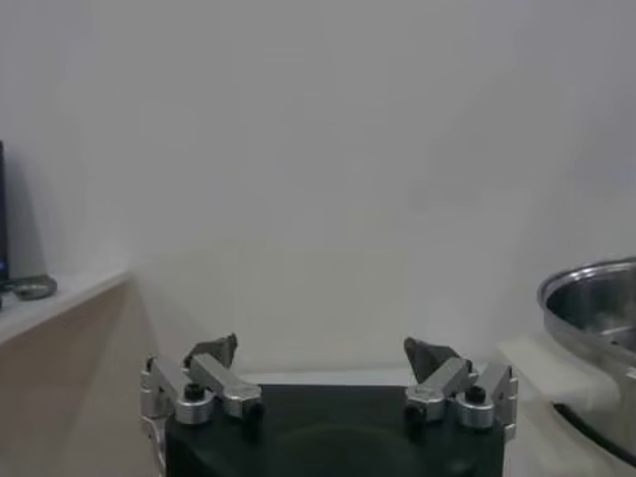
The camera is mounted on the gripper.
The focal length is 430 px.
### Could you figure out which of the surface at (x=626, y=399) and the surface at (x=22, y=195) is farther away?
surface at (x=22, y=195)

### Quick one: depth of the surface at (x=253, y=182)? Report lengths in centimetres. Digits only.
72.0

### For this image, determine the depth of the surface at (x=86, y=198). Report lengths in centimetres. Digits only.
76.4

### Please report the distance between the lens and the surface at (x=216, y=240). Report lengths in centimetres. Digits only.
74.3

